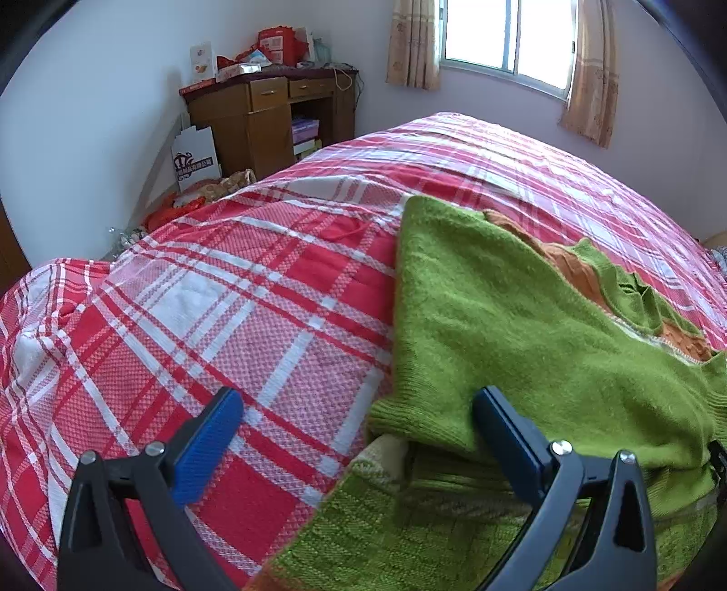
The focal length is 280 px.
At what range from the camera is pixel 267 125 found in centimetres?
118.2

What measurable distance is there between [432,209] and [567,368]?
127mm

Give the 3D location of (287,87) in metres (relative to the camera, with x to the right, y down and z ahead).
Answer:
(-0.377, -1.240, 1.157)

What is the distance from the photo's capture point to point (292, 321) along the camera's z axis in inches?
5.47

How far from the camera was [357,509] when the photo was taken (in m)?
0.075

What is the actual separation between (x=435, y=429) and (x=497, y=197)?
0.269 m

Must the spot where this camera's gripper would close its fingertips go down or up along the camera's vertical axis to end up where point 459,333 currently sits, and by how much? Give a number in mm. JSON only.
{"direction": "up", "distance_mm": 25}

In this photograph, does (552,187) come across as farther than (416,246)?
Yes

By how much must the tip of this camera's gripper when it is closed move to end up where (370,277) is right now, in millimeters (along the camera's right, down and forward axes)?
(9, -53, 30)

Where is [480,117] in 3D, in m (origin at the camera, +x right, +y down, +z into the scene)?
(0.888, -1.352, 1.475)

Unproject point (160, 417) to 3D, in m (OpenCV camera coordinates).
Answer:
(-0.092, 0.051, 0.101)

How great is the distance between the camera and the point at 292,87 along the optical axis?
117.9 centimetres

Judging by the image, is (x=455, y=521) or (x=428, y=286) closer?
(x=455, y=521)

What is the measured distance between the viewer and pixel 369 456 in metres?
0.084

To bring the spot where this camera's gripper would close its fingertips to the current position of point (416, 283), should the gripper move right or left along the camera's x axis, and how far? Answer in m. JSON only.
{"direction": "right", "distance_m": 0.030}

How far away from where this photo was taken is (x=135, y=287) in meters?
0.158

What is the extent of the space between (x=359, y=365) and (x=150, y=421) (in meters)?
0.106

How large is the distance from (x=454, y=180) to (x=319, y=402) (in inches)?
10.98

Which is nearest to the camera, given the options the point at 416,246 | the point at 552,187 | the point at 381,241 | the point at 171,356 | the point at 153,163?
the point at 171,356

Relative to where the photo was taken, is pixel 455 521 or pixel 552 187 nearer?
pixel 455 521

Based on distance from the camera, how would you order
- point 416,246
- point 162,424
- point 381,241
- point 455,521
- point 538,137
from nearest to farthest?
point 455,521 → point 162,424 → point 416,246 → point 381,241 → point 538,137

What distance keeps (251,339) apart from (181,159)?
1722 millimetres

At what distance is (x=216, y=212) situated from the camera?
0.232 meters

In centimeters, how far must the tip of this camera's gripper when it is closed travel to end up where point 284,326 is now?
4.5

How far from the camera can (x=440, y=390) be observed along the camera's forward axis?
0.094 m

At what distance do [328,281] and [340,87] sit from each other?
2053mm

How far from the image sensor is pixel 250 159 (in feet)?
4.048
